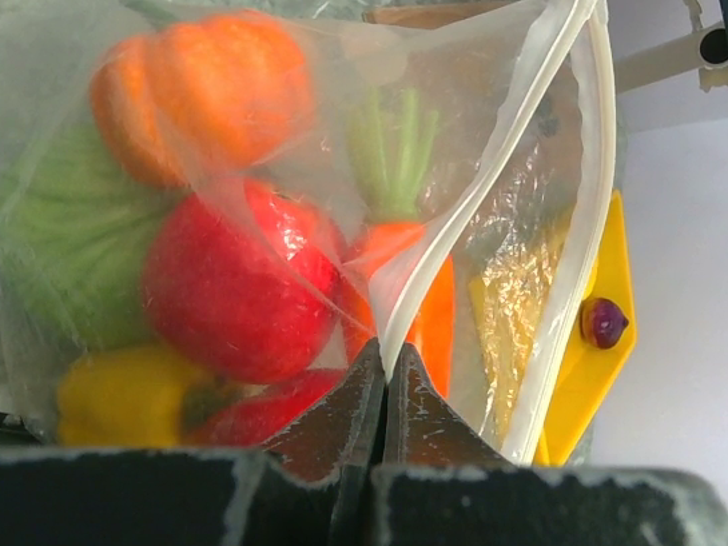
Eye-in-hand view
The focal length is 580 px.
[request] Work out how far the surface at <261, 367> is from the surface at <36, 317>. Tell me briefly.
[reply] Best guess: 0.124 m.
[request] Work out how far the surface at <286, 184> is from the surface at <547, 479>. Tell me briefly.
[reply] Best guess: 0.198 m.
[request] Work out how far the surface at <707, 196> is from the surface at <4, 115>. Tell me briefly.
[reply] Best guess: 0.990 m.
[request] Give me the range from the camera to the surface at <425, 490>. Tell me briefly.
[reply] Roughly 0.032 m from the viewpoint.
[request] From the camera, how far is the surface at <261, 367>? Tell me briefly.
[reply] Depth: 0.207 m.
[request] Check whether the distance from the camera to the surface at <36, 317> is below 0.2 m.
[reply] no
